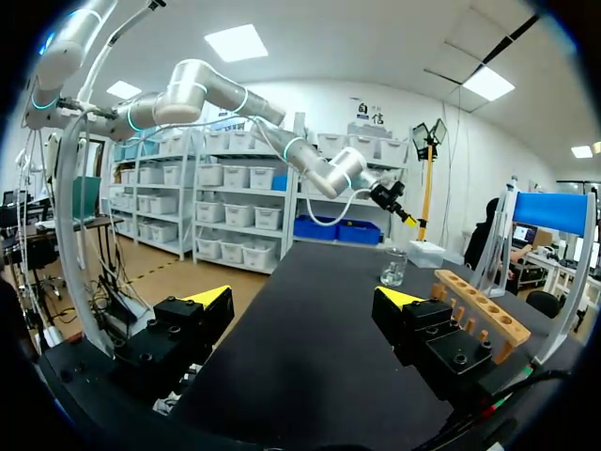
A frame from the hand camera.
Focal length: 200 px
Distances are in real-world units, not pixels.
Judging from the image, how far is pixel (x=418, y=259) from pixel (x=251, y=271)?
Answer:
About 198.0cm.
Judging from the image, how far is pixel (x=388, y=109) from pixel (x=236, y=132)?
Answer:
About 195.1cm.
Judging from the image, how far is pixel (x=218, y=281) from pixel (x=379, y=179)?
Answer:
About 181.9cm.
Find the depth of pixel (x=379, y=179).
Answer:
It's 66.8cm away.
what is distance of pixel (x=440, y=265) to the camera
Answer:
Approximately 55.4cm.
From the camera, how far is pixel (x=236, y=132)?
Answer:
It's about 197.2cm away.
